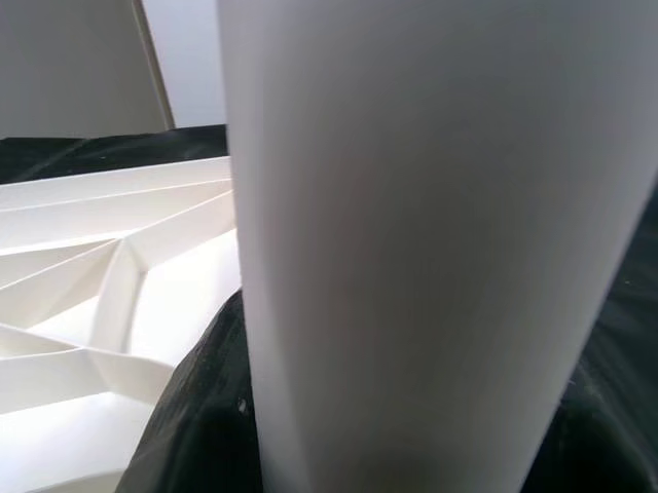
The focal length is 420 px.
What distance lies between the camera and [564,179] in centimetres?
4.7

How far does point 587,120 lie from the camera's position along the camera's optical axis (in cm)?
4.6

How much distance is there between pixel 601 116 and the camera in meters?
0.046

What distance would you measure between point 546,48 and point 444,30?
11 millimetres

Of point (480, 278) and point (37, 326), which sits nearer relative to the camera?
point (480, 278)

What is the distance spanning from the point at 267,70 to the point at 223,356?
0.139 feet

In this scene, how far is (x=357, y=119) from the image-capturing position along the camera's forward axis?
4.6 centimetres

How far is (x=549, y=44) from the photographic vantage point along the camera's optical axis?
0.140 feet

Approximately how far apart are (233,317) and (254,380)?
0.014 meters

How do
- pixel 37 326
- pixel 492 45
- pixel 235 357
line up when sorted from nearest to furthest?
pixel 492 45 → pixel 235 357 → pixel 37 326

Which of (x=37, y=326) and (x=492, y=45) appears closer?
(x=492, y=45)

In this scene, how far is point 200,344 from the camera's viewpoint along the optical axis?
2.75 inches

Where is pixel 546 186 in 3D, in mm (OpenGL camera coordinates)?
(25, 6, -47)

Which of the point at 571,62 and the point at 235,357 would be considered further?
the point at 235,357

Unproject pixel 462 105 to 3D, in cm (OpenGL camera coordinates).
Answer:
(1.4, 1.5, -4.5)

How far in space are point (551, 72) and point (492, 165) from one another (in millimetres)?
11

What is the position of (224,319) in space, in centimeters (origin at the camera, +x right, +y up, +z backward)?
(-1.8, -1.4, -7.2)

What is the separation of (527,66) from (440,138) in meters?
0.011

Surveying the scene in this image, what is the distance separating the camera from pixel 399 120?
4.5 cm

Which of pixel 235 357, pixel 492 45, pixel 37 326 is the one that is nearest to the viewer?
pixel 492 45

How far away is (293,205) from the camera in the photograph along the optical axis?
2.08 inches

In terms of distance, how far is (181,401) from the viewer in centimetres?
6.0
